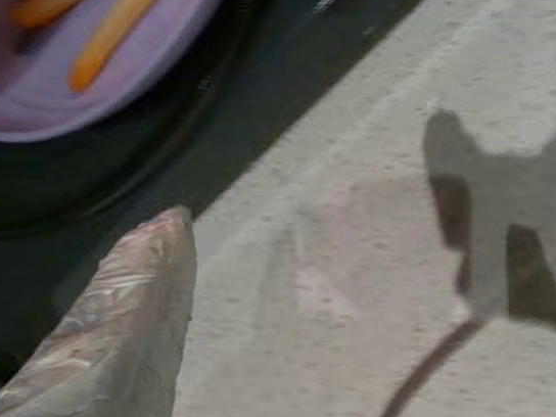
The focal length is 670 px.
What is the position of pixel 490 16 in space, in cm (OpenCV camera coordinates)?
(8.2, -7.4, 25.7)

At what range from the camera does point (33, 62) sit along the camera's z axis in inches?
11.26

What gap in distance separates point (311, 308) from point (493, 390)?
88mm

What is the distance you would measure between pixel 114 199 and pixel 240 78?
0.240 feet

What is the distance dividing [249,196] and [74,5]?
0.11 meters

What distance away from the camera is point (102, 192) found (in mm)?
280

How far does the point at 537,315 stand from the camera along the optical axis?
23.8 cm

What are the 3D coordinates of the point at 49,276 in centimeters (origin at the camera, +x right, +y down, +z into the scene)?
(-9.8, 3.0, 29.6)

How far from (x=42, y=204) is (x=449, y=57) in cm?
18.1

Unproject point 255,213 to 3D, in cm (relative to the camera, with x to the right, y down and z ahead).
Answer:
(-1.0, 0.3, 31.4)

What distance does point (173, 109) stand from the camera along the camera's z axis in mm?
260

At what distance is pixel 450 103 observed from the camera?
26.4 centimetres

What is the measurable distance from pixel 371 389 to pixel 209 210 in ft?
0.39

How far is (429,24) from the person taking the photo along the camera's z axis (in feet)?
0.89

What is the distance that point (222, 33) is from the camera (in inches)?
9.86

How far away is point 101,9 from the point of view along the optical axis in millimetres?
273

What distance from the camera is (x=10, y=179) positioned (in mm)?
304

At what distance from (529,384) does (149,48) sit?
190mm
